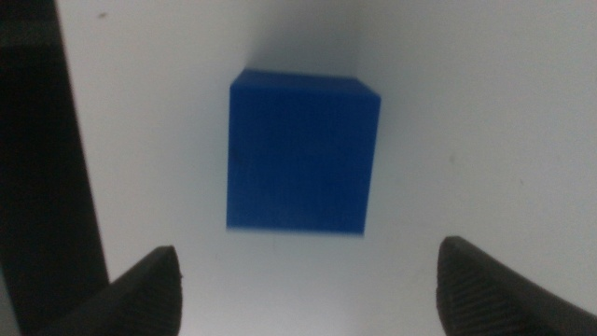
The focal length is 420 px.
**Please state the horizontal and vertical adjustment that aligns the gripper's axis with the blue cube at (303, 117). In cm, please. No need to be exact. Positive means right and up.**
0, 4

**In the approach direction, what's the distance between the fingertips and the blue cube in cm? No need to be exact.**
3

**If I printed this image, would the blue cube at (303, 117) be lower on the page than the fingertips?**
no

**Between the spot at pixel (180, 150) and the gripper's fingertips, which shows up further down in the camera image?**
the gripper's fingertips

